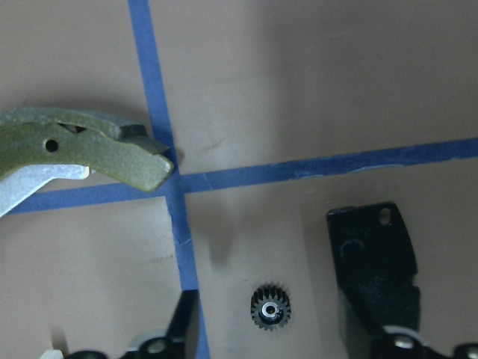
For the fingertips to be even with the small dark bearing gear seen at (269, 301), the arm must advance 1.0 in.
